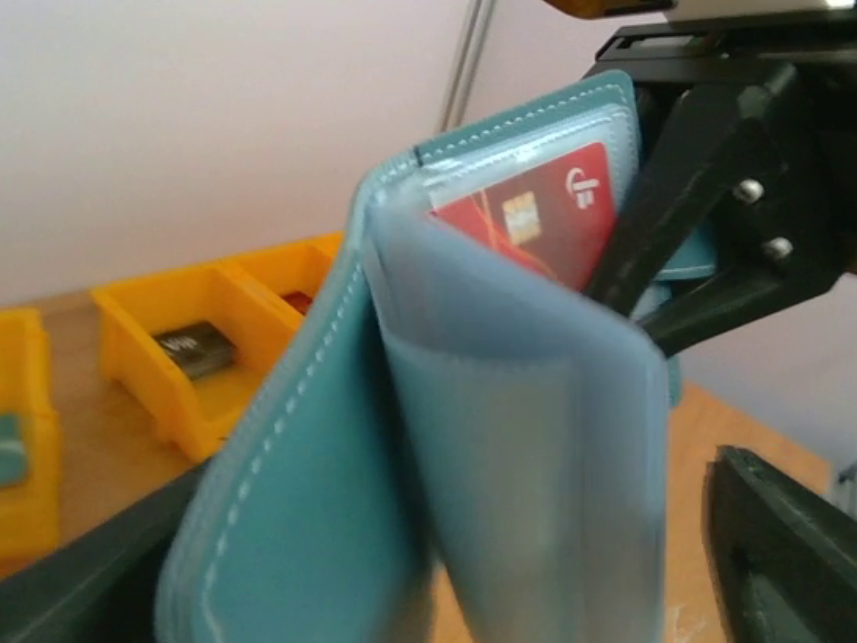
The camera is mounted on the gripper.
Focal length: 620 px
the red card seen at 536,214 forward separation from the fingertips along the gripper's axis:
5.7 cm.
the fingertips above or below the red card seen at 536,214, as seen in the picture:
Below.
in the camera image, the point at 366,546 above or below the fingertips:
Below.
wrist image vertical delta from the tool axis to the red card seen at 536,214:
Up 2.2 cm.
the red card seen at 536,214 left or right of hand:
Right.
